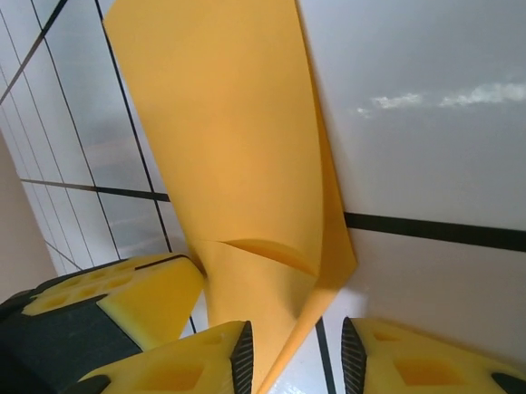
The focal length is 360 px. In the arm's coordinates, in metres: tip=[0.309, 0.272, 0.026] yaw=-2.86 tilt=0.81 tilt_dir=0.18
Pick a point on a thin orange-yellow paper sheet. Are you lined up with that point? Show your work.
Thin orange-yellow paper sheet: pixel (212, 56)
Where the gripper would land if lowered straight down: (333, 313)
Error right in the picture: about -0.045 m
Error up in the picture: about 0.069 m
Picture right, in the arm's axes = (cos(yaw), sin(yaw)) = (cos(-2.86), sin(-2.86)) = (-0.961, -0.278)
Picture up, in the arm's axes = (-sin(yaw), cos(yaw)) = (0.278, -0.961)
Move = error right * picture right + error up * picture up = -0.045 * (-0.961, -0.278) + 0.069 * (0.278, -0.961) = (0.062, -0.054) m
Target = tip + move = (0.309, 0.272) + (0.062, -0.054) = (0.371, 0.218) m
Distance to move = sqrt(0.062^2 + (-0.054)^2) = 0.082 m
Lined up (within 0.02 m)? 0.082 >= 0.02, so no
